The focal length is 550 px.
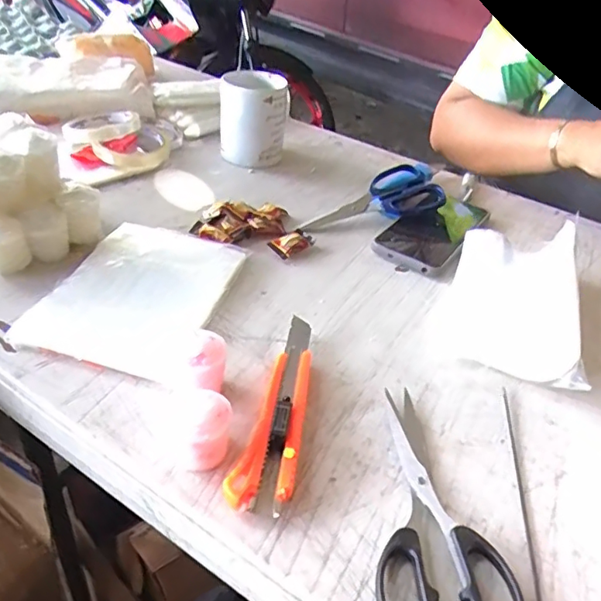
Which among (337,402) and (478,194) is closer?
(337,402)

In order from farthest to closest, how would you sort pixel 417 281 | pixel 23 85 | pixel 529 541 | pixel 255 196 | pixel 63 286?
1. pixel 23 85
2. pixel 255 196
3. pixel 417 281
4. pixel 63 286
5. pixel 529 541

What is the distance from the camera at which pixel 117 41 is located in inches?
32.55

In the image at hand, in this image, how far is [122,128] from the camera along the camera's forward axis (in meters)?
0.656

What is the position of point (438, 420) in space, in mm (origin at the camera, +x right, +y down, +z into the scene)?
(100, 87, 398)

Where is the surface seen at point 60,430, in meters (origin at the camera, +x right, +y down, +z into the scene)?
(-0.168, 0.091, 0.384)

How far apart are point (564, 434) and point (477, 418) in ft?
0.207

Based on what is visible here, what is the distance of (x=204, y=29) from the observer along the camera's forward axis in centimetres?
185.0

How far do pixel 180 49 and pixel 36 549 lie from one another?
1.707 metres

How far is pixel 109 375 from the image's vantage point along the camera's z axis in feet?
1.334

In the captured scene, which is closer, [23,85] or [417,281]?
[417,281]

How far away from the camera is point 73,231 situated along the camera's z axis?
1.614 ft

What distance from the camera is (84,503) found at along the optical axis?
0.715 meters

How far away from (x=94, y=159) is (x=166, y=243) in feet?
0.676

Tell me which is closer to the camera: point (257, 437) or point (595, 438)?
point (257, 437)

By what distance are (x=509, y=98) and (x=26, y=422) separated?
74.4cm

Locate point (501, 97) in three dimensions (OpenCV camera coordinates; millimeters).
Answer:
(291, -294, 794)

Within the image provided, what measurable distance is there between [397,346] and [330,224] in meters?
0.182

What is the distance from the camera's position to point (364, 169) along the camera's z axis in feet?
2.327

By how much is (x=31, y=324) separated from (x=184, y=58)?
5.625 ft

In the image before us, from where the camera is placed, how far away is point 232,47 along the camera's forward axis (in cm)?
190.2

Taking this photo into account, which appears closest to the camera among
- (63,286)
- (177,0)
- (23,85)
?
(63,286)

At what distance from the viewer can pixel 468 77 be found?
801mm
